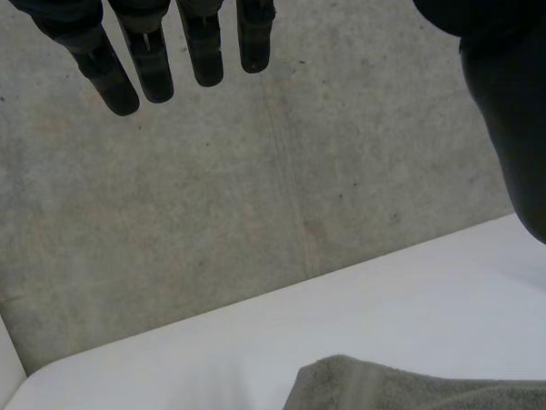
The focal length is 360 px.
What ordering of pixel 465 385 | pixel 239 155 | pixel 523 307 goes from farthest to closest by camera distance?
pixel 239 155 → pixel 523 307 → pixel 465 385

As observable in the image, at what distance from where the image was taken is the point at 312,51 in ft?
2.248

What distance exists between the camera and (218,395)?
45.9 cm

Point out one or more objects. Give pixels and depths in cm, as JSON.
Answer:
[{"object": "towel", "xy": [411, 391], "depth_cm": 35.9}]

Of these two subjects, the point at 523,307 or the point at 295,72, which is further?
the point at 295,72

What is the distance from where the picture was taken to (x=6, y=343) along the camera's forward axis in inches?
23.78

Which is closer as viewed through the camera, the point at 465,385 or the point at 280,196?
the point at 465,385

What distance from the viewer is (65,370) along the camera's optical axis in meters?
0.615

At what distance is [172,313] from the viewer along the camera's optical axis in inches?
27.26

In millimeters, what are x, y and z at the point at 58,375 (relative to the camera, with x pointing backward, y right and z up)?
(-603, -372, -295)

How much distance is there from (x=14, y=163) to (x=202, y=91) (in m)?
0.344

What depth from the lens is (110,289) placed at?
0.661 m

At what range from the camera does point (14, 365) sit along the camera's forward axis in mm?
605

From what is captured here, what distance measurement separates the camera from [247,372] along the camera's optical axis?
493 millimetres

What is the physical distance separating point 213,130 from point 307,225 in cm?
26.5

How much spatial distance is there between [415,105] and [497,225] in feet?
1.064

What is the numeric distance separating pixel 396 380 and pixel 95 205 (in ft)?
1.812

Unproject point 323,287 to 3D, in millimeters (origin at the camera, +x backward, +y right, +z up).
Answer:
(-693, 98, -161)
